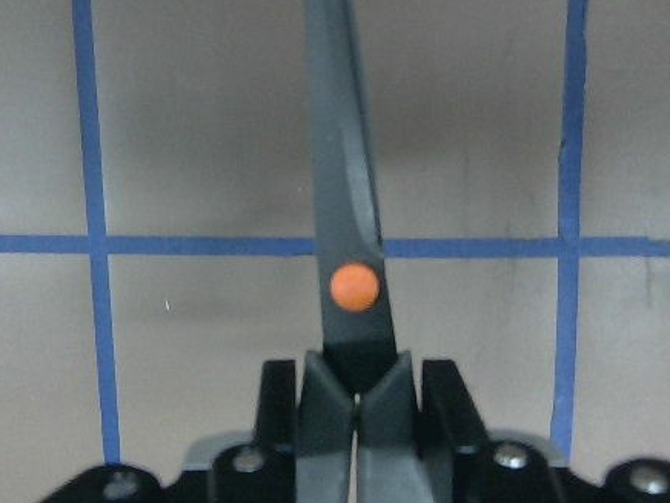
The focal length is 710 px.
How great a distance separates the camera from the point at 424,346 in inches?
14.64

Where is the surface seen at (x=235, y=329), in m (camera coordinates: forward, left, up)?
(0.372, 0.052, -0.041)

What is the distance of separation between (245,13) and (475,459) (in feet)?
0.944

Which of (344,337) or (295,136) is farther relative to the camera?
(295,136)

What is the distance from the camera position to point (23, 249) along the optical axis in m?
0.376

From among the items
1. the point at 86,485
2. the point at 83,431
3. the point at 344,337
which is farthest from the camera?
the point at 83,431

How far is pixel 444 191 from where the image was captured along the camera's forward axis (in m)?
0.358

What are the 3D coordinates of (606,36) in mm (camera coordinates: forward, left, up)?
(340, -129, 102)

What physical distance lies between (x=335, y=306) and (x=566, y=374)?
0.260 meters

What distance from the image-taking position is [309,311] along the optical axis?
0.372 metres

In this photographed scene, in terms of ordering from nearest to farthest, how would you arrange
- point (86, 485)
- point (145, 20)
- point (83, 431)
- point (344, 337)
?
point (86, 485) < point (344, 337) < point (145, 20) < point (83, 431)

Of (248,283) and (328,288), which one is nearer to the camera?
(328,288)

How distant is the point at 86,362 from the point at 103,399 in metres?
0.022

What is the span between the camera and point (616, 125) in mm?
347

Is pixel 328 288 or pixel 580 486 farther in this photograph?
pixel 328 288

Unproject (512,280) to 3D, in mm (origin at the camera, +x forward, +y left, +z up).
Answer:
(364, -89, -15)

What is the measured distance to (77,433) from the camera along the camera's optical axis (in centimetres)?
38.6

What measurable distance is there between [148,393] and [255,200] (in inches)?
4.70

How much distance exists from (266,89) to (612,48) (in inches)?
6.59

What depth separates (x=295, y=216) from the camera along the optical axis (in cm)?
36.2

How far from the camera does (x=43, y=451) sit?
0.388 meters

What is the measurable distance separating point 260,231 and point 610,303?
18.0 centimetres

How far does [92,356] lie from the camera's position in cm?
38.1
